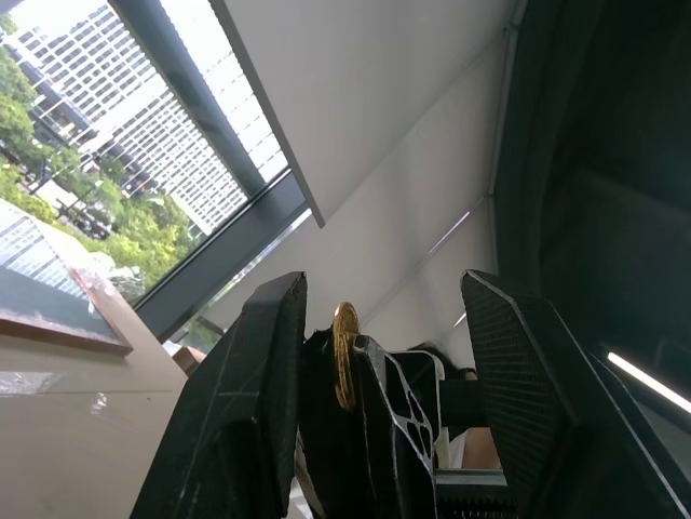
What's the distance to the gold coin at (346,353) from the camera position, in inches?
3.8 in
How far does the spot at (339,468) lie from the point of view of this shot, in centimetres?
8.4 cm
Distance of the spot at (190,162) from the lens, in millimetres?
1742 mm
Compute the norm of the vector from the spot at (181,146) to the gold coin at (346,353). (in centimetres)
178.2 cm
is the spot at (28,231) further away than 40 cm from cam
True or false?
true
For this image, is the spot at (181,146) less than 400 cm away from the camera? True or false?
true
